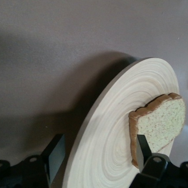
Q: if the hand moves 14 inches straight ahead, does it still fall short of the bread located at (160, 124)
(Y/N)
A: N
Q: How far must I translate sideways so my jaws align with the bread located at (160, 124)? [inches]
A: right by 4.1
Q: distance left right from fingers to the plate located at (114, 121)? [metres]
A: right by 0.015
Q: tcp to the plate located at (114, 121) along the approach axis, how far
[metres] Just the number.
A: 0.092
